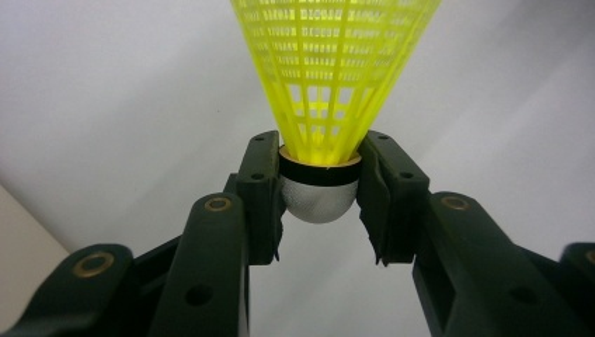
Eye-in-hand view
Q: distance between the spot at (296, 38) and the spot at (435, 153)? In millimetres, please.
~145 millimetres.
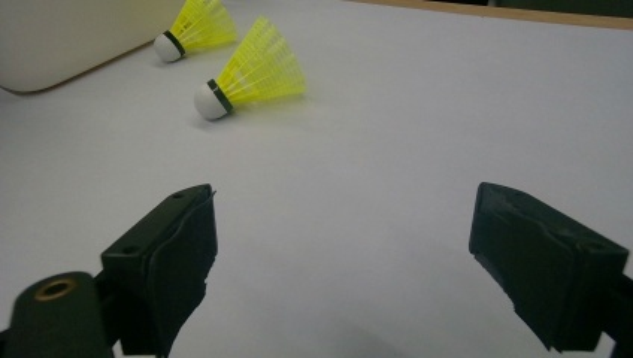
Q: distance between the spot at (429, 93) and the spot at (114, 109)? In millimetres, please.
~265 millimetres.
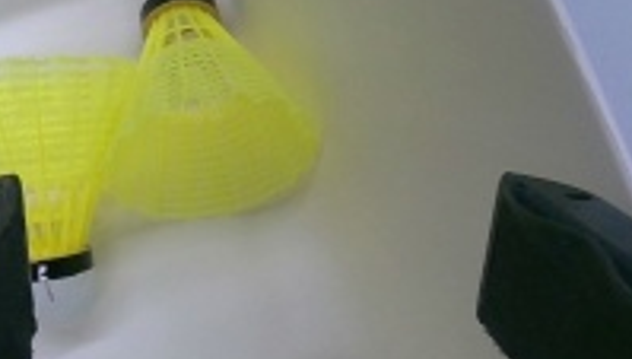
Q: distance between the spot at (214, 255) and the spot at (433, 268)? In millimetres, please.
~77 millimetres.
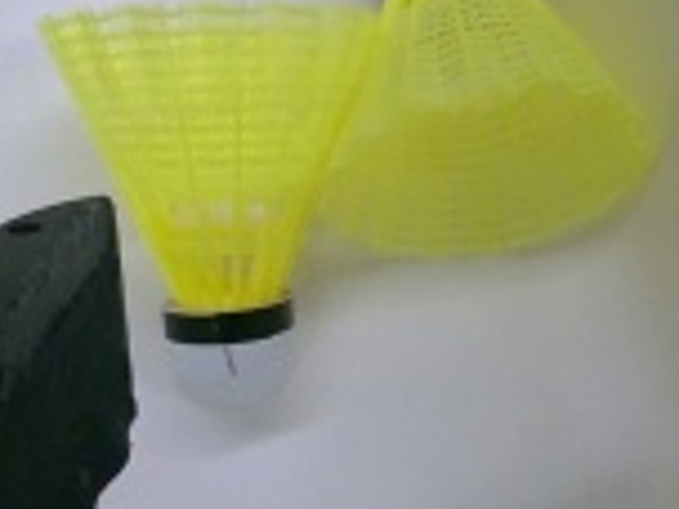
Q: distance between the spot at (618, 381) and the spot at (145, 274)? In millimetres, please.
~109 millimetres.
